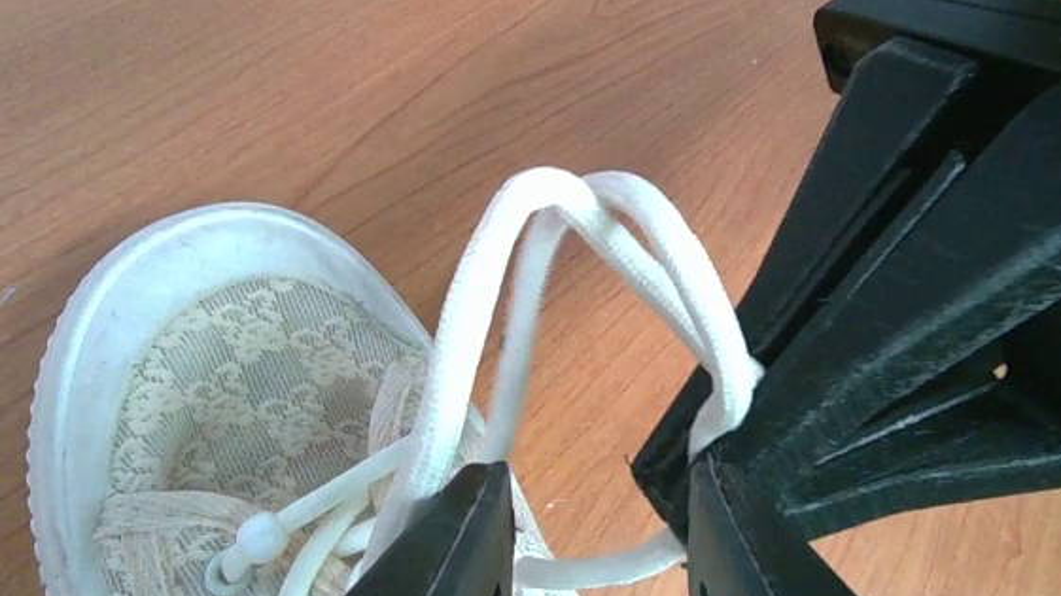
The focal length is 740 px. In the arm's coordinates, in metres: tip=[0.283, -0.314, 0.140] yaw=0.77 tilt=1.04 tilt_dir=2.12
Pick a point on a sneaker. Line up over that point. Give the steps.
Sneaker: pixel (233, 362)
Where the gripper would land: (522, 560)
Error right in the image ≈ -0.059 m
Error up in the image ≈ 0.045 m
Image right, in the arm's axes = (cos(yaw), sin(yaw)) = (cos(0.77), sin(0.77)) = (0.718, 0.696)
Image up, in the arm's axes = (-sin(yaw), cos(yaw)) = (-0.696, 0.718)
Move = error right * image right + error up * image up = -0.059 * (0.718, 0.696) + 0.045 * (-0.696, 0.718) = (-0.074, -0.009) m
Target = tip + move = (0.283, -0.314) + (-0.074, -0.009) = (0.209, -0.323) m
Distance to move = sqrt((-0.074)^2 + (-0.009)^2) = 0.075 m
Already lined up (within 0.02 m)? 0.075 >= 0.02, so no
